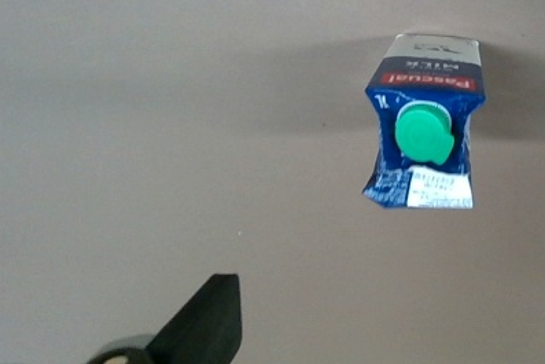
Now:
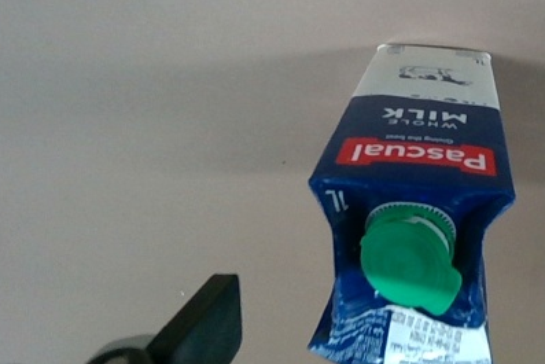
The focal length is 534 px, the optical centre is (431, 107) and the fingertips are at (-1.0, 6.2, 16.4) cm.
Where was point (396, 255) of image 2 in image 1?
[416, 129]
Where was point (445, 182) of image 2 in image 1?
[445, 91]
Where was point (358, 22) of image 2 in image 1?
[382, 18]
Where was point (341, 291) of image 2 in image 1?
[383, 155]
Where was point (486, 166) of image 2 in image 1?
[469, 86]
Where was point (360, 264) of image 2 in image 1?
[395, 139]
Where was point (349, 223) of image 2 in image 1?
[388, 117]
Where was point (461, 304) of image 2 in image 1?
[454, 160]
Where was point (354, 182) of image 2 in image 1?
[392, 90]
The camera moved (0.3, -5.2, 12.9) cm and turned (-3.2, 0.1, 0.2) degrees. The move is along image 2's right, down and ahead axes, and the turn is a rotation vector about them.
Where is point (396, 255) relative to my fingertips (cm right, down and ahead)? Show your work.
Match in image 1: (416, 129)
Lens distortion: small
Corrected for the turn = (416, 129) rotated by (3.2, -0.1, -0.2) degrees = (415, 99)
Shift in y = 99 - 255 = -156 px
Pixels from centre = 99 - 107 = -8 px
Depth = (focal length × move down - pixels from centre × move ahead) / shift = (534 × (-5.2) - (-8) × 12.9) / (-156) = (-2776.8 - (-103.2)) / (-156) = -2673.6 / (-156) = 17.1 cm
Right of the camera = (x - centre x) × depth / focal length = (396 - 431) × 17.1 / 534 = -1.1 cm
Down from the camera = (y - centre y) × depth / focal length = (255 - 107) × 17.1 / 534 = 4.7 cm
Offset = (right, down, depth) - fingertips = (-1.1, 4.7, 17.1) - (-1.0, 6.2, 16.4) = (-0.1, -1.5, 0.7) cm
Between the fingers? maybe
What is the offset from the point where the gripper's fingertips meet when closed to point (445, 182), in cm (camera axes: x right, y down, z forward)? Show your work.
Match in image 1: (445, 91)
Lens distortion: small
Corrected for the turn = (445, 91) rotated by (3.2, -0.1, -0.2) degrees = (444, 61)
Shift in y = 61 - 182 = -121 px
Pixels from centre = 61 - 107 = -46 px
Depth = (focal length × move down - pixels from centre × move ahead) / shift = (534 × (-5.2) - (-46) × 12.9) / (-121) = (-2776.8 - (-593.4)) / (-121) = -2183.4 / (-121) = 18.0 cm
Right of the camera = (x - centre x) × depth / focal length = (445 - 431) × 18.0 / 534 = 0.5 cm
Down from the camera = (y - centre y) × depth / focal length = (182 - 107) × 18.0 / 534 = 2.5 cm
Offset = (right, down, depth) - fingertips = (0.5, 2.5, 18.0) - (-1.0, 6.2, 16.4) = (1.5, -3.7, 1.6) cm
Between the fingers? no
